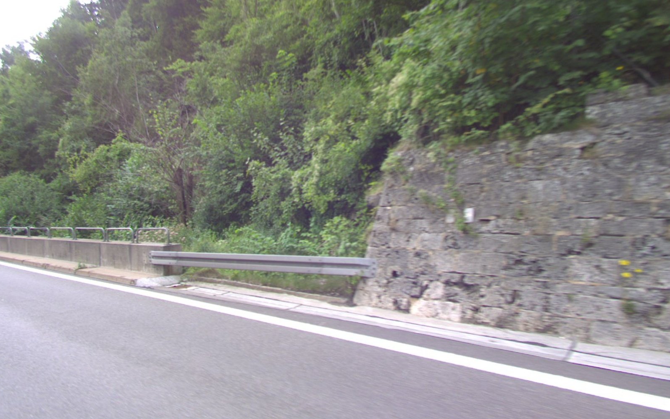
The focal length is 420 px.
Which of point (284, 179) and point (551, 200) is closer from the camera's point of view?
point (551, 200)

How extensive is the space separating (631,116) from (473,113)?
2.06 m

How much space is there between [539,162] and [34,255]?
17.6 meters

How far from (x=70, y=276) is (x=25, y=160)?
39.7 metres

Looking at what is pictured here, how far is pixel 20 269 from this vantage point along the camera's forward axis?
13.4 m

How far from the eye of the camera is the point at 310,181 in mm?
10724

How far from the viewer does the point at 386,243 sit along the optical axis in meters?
6.97

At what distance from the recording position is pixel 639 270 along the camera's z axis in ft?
16.0

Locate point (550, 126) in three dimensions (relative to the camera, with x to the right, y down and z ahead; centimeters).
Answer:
(301, -112, 611)

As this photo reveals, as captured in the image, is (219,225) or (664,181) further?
(219,225)

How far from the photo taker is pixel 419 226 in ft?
21.8

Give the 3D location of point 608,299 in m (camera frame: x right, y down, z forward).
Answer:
(3.11, 1.00, 4.98)

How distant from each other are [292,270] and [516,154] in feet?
13.4

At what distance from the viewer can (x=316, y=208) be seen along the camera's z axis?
1090 cm

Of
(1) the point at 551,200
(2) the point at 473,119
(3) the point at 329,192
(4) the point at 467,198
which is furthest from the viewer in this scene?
(3) the point at 329,192

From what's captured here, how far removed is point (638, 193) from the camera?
16.9ft

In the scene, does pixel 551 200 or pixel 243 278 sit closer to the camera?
pixel 551 200

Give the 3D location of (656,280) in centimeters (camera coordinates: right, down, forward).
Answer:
(347, 76, 478)

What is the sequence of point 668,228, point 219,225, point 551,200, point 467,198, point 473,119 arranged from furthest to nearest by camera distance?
point 219,225 > point 473,119 > point 467,198 > point 551,200 > point 668,228

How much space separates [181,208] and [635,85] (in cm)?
1515

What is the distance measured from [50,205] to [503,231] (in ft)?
124

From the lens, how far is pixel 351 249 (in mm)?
8202

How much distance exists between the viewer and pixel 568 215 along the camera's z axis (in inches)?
217
